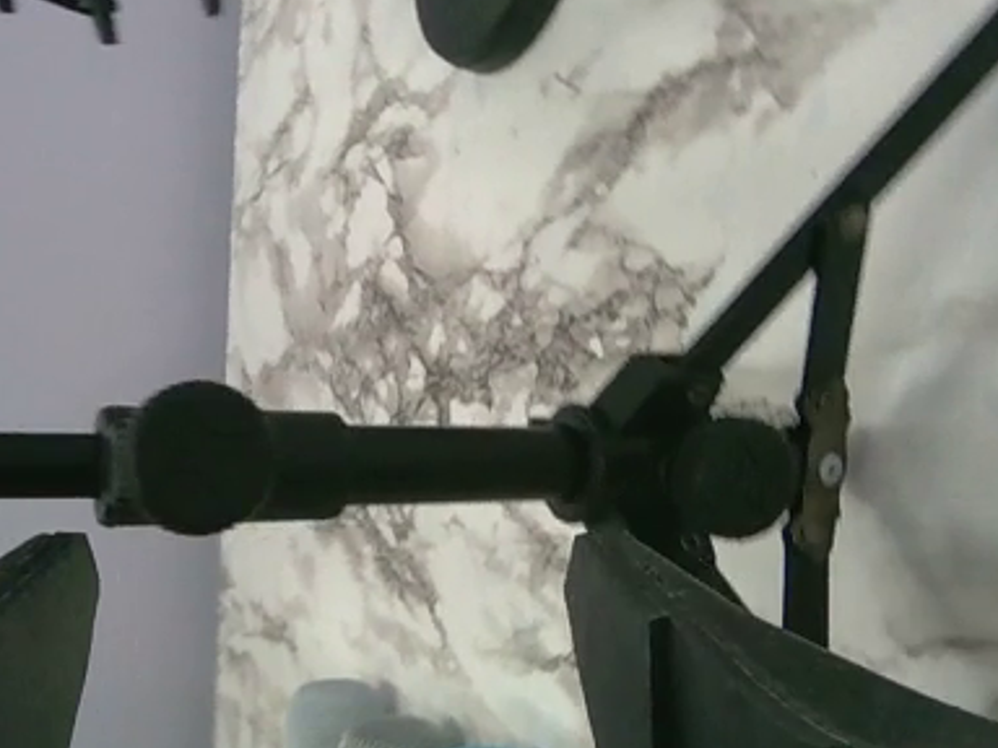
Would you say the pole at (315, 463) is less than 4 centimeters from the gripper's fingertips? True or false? true
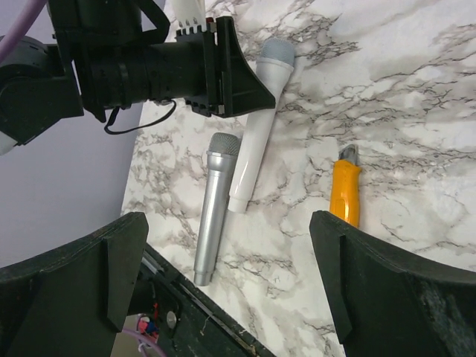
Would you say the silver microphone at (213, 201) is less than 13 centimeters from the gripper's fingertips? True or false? false
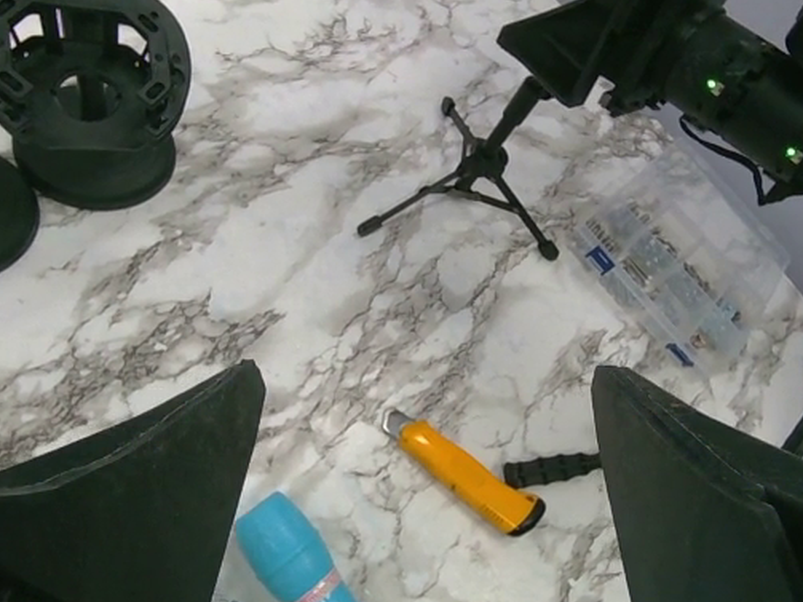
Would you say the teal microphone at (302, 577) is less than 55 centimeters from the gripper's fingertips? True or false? true
